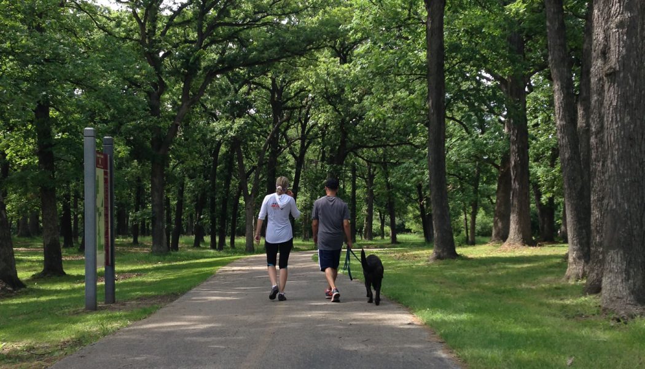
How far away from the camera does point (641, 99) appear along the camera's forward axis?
7812 millimetres

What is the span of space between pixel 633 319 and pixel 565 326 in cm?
88

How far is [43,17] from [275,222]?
43.2ft

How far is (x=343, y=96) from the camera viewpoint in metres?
31.8

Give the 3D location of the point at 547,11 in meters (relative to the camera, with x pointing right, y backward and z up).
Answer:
(4.58, -11.73, 3.51)

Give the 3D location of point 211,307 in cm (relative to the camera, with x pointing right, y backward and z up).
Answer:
(-181, -934, -199)

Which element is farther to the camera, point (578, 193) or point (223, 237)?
point (223, 237)

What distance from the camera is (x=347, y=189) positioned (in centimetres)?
6003

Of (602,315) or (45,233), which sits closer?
(602,315)

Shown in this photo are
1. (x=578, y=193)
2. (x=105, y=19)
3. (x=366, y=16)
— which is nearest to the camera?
(x=578, y=193)

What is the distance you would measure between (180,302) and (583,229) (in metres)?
8.14

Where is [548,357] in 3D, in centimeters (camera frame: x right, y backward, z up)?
(219, -557, -167)

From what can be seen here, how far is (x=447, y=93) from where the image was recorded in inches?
836

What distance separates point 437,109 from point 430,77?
100 centimetres

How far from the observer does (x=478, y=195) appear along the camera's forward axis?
116ft

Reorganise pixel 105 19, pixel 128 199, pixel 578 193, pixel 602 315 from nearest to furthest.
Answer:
pixel 602 315 → pixel 578 193 → pixel 105 19 → pixel 128 199

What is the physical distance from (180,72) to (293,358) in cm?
2406

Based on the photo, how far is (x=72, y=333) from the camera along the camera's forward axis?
762cm

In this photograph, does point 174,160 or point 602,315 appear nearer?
point 602,315

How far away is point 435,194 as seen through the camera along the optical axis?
706 inches

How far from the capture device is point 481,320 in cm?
759

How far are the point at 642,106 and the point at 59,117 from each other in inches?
691

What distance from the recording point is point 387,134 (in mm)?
34656
